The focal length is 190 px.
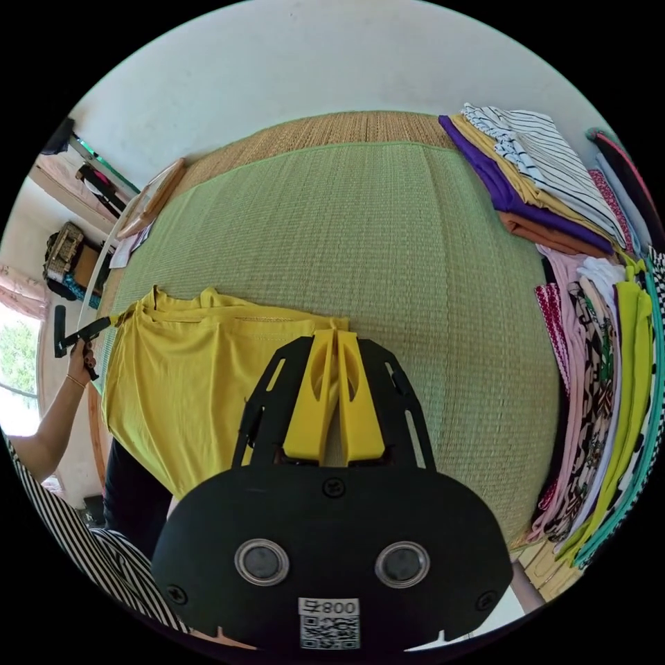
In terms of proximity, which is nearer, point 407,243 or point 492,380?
point 492,380

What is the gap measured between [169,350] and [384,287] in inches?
11.49

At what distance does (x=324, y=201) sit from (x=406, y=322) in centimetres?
18.8

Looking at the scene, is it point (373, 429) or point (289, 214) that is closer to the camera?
point (373, 429)

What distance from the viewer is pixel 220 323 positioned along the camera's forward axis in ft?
0.658

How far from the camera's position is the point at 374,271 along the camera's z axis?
185mm

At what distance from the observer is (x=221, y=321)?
20.1cm

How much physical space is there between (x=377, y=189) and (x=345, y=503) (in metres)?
0.297

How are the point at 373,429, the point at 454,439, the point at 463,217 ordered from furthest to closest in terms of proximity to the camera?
the point at 463,217
the point at 454,439
the point at 373,429

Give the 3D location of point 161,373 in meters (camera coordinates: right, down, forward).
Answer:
(-0.259, 0.051, 0.220)

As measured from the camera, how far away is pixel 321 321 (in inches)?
7.16

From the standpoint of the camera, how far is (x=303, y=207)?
0.734 feet

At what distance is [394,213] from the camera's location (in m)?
0.195

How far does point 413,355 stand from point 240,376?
173 mm

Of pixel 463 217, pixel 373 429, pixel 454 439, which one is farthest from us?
pixel 463 217

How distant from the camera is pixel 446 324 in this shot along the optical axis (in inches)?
6.29

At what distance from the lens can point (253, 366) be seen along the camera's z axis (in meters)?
0.188

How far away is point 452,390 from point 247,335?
0.684ft

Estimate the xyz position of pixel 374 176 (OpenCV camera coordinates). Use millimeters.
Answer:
(56, -230, 217)

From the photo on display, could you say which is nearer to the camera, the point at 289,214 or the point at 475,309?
the point at 475,309

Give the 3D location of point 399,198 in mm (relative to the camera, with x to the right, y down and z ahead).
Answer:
(80, -175, 199)

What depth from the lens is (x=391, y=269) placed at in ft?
0.595

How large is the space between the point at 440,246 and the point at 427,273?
0.133 feet
